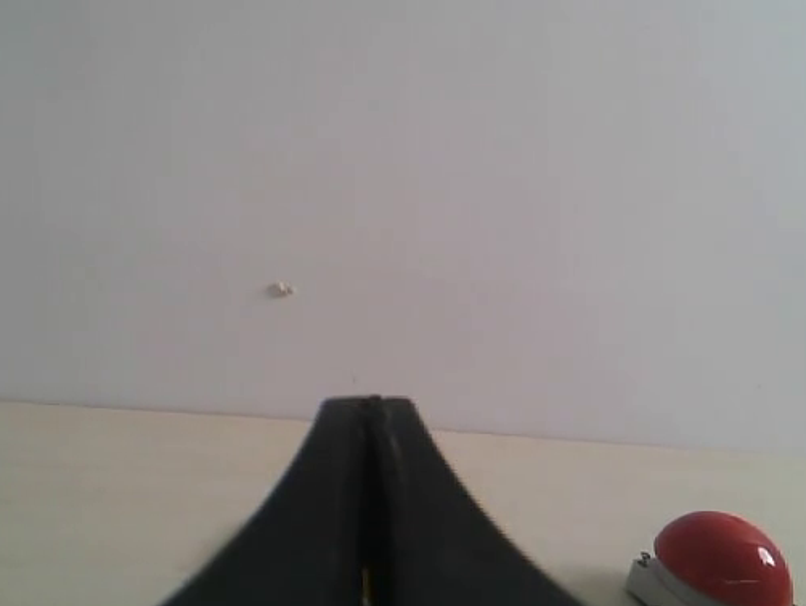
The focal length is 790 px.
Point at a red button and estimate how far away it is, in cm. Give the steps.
Position in the image: (718, 553)
Opposite edges: (709, 597), (749, 523)
Span in the image = √((749 − 709)² + (597 − 523)²) = 84 px
Physical span ≈ 5.5 cm
Distance = focal length × physical span / span in the image = 790 × 5.5 / 84 = 51.7 cm
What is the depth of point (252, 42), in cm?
65.4
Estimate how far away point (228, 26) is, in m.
0.647
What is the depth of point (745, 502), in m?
0.744
